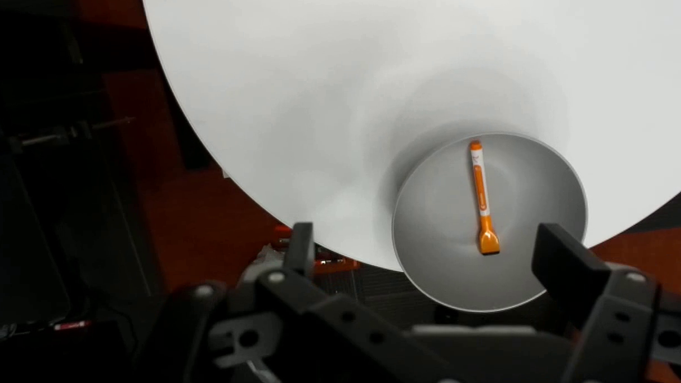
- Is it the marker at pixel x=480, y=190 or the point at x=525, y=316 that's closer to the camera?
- the marker at pixel x=480, y=190
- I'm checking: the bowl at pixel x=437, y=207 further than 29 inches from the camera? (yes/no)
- no
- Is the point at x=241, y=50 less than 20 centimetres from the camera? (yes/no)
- no
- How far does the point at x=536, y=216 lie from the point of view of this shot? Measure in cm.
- 39.5 centimetres
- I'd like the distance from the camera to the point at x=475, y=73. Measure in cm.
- 38.5 centimetres
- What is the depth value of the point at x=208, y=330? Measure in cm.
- 9.4 centimetres
